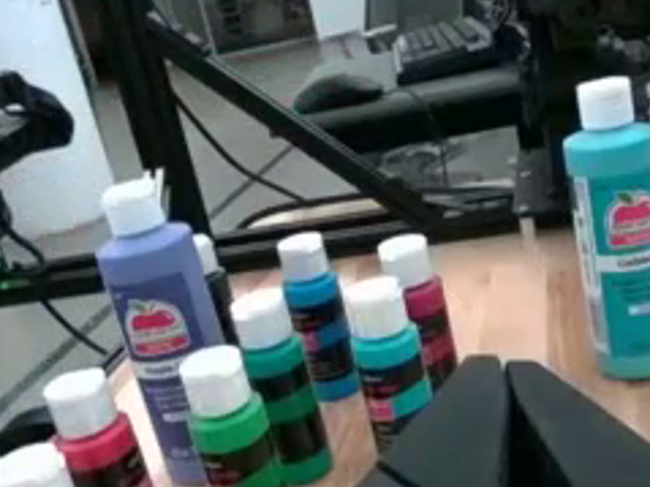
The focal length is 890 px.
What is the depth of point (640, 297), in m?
0.466
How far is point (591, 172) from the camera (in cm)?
45.0
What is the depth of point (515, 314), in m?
0.600
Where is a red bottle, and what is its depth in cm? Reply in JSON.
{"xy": [99, 442], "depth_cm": 38.3}
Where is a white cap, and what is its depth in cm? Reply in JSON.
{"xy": [31, 485], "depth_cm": 32.2}
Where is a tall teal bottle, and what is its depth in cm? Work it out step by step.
Pixel: (613, 153)
Edge pixels: (602, 81), (644, 377)
Size in pixels = sqrt((644 - 602)^2 + (377 - 81)^2) = 299 px
Actual size: about 16.0 cm
Depth = focal length * actual size / size in pixels = 890 * 16.0 / 299 = 47.6 cm
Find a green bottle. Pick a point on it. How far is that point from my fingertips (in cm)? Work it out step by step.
Where the fingertips would meet: at (508, 394), depth: about 10.9 cm
Green bottle: at (232, 425), depth: about 37.7 cm
Ahead = object depth - fingertip depth = 37.7 - 10.9 = 26.8 cm
Right of the fingertips: about -9.1 cm
Down from the fingertips: about 5.9 cm
Distance = sqrt(ahead^2 + right^2 + down^2) = sqrt(26.8^2 + (-9.1)^2 + 5.9^2) = 28.9 cm
